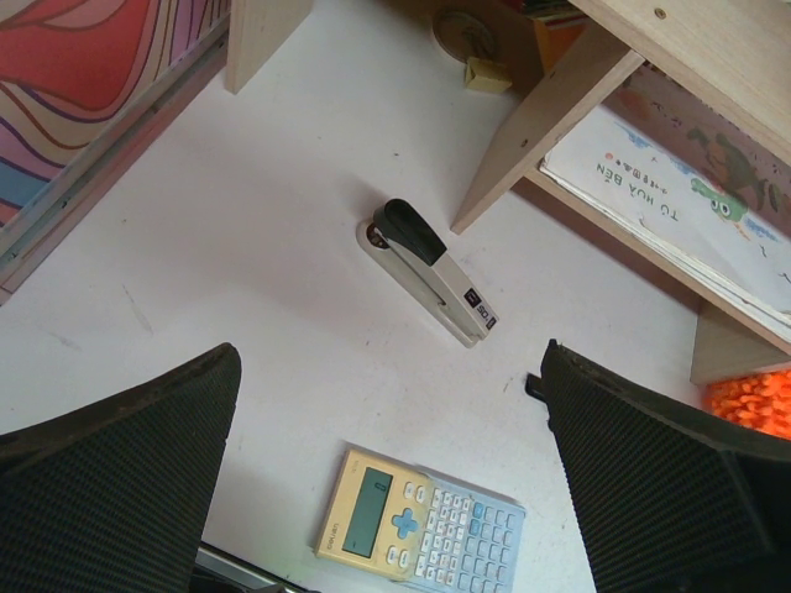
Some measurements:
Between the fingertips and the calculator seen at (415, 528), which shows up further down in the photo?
the calculator seen at (415, 528)
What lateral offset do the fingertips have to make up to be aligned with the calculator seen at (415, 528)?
17 millimeters to the right
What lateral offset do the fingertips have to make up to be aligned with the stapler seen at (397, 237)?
4 millimeters to the right
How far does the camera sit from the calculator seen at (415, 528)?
364 millimeters
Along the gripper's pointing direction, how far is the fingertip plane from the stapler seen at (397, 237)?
217 millimeters
